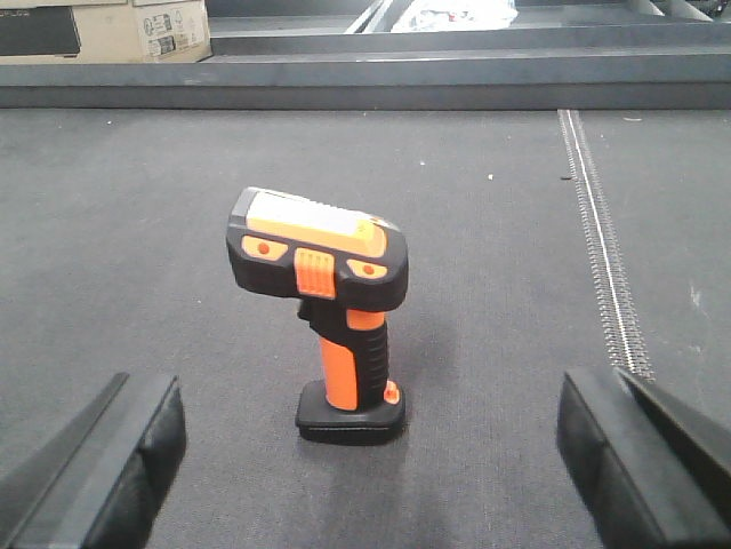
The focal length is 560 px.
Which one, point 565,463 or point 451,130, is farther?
point 451,130

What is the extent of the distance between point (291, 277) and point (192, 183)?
0.497 metres

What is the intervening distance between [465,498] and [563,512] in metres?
0.060

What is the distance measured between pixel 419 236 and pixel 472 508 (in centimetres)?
31.1

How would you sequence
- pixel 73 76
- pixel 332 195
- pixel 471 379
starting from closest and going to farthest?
pixel 471 379 → pixel 332 195 → pixel 73 76

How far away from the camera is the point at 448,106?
0.883m

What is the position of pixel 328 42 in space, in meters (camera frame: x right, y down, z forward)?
(-0.073, -0.420, 1.124)

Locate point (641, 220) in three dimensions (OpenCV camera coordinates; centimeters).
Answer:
(29.2, -3.7, 60.5)

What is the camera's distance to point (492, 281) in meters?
0.541

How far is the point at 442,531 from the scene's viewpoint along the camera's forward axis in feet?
1.149

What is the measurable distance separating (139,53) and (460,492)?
0.888m

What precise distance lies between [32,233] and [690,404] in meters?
0.694

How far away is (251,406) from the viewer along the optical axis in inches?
17.35

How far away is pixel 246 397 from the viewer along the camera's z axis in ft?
1.472

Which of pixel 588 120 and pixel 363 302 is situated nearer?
pixel 363 302

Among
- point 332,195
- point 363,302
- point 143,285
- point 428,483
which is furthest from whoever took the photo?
point 332,195

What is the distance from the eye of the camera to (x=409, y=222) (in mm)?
637

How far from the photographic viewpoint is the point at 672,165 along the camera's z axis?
69.0 cm

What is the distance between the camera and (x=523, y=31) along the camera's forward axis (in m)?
1.044

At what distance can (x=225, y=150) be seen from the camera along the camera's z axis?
82.7 centimetres

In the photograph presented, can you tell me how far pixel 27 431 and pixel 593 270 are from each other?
501 millimetres

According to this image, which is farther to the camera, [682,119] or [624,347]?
[682,119]

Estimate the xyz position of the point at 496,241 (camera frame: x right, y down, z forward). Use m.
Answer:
(0.137, -0.014, 0.594)
